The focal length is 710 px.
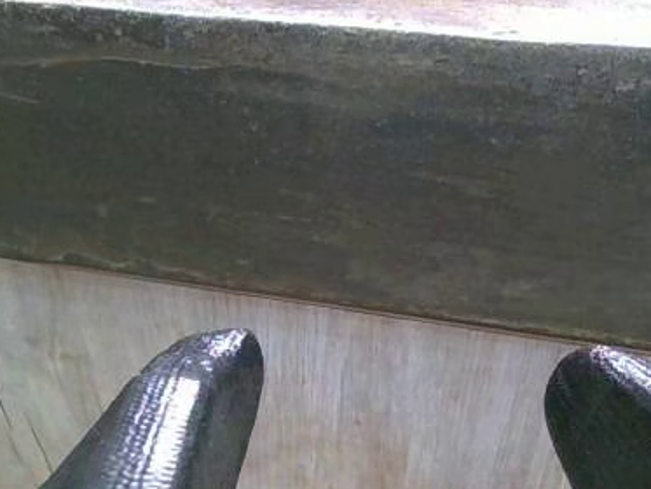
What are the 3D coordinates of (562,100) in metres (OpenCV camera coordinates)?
(0.051, -0.031, 0.153)

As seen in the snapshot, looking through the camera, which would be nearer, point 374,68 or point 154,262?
point 374,68

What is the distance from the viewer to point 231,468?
8.7 centimetres

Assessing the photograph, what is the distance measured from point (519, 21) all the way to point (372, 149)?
0.141ft

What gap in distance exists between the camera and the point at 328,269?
195mm

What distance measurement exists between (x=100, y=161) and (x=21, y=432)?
192mm

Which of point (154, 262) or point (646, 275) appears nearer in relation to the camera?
point (646, 275)

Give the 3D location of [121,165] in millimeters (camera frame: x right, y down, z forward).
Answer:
(-54, -21, 192)

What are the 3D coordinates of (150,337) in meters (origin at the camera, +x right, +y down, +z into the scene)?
(-0.065, 0.035, 0.265)

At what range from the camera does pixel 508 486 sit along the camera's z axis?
0.267m

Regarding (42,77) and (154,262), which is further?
(154,262)

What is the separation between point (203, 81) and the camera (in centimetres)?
17.2

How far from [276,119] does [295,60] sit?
0.051ft

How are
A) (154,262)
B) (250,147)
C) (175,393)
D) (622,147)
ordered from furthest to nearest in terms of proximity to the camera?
(154,262) > (250,147) > (622,147) > (175,393)

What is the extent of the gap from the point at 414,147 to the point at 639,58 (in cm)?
5.1

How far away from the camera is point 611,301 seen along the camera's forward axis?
0.178 meters

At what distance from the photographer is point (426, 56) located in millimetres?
156

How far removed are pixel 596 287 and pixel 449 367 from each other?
71mm

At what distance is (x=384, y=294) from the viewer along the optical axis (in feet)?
0.642

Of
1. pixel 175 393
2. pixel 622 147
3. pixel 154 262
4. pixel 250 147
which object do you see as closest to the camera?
pixel 175 393

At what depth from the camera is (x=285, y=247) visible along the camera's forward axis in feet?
0.638

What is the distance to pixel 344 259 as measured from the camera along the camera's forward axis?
0.628 feet

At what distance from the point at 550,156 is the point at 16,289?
0.647 feet
